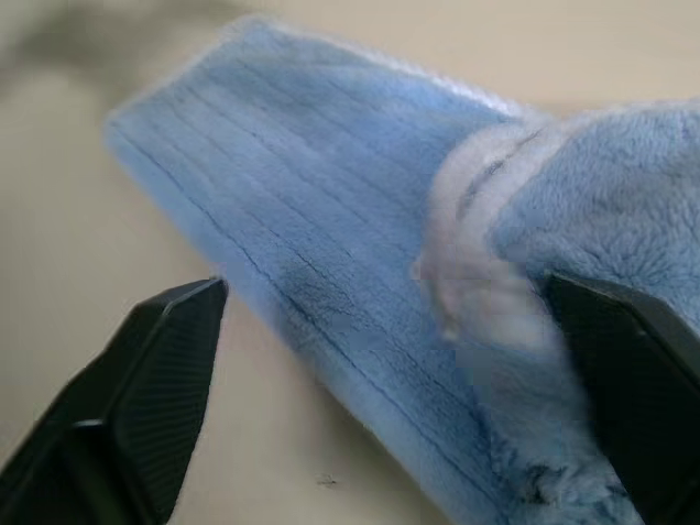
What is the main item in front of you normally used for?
It is a towel-like cloth, normally used for drying or wiping things.
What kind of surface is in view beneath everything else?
It is a plain, pale beige surface.
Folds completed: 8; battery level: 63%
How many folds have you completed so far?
8 folds
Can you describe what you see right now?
A soft, fluffy blue cloth with pale edging lies partly folded over on a light beige surface, with two black gripper fingers at the edges of the view.
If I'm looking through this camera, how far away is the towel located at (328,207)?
roughly 144 mm
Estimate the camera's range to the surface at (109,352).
roughly 66 mm
